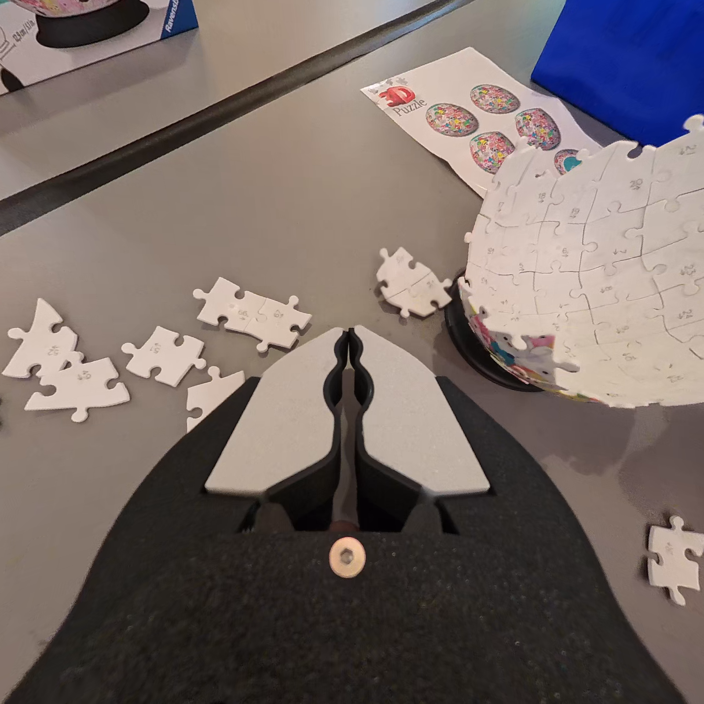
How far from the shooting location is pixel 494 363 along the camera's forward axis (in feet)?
0.53

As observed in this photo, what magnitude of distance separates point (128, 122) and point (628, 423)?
38.5 centimetres

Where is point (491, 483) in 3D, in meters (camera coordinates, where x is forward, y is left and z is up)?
(0.064, -0.030, -0.029)

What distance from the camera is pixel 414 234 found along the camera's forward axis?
0.21 metres

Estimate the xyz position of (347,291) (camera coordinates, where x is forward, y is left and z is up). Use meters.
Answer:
(0.184, 0.003, 0.038)

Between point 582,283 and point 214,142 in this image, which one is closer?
point 582,283

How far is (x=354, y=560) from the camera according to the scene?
5.1cm

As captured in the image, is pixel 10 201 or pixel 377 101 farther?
pixel 377 101

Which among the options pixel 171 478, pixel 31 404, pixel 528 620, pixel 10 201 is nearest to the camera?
pixel 528 620

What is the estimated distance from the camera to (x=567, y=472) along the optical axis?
0.16 meters

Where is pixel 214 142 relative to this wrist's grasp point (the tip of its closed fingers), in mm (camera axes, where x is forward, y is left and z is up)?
(71, 98, 142)

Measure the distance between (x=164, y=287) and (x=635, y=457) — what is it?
0.29 m

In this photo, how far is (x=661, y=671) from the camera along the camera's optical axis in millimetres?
41

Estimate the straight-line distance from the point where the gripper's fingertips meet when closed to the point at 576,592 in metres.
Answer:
0.11

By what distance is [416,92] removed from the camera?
263 mm

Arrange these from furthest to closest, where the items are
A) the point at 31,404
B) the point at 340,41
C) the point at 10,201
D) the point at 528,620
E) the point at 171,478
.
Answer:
the point at 340,41, the point at 10,201, the point at 31,404, the point at 171,478, the point at 528,620

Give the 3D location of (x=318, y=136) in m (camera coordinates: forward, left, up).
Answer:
(0.229, 0.026, 0.167)

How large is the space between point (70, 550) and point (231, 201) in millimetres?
201

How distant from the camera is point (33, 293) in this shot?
0.16 meters

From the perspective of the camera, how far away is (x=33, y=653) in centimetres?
11.2

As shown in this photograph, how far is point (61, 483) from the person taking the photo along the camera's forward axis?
132mm

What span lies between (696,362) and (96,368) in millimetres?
262

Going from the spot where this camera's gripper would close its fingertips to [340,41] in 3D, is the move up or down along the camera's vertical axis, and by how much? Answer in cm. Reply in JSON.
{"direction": "up", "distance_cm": 28.0}

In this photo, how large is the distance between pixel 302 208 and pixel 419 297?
0.10 metres

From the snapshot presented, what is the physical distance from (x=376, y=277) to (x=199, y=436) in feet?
0.48

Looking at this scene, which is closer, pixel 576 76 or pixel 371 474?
pixel 371 474

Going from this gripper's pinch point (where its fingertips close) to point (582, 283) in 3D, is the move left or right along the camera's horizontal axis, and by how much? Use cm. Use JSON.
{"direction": "right", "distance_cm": 11.1}
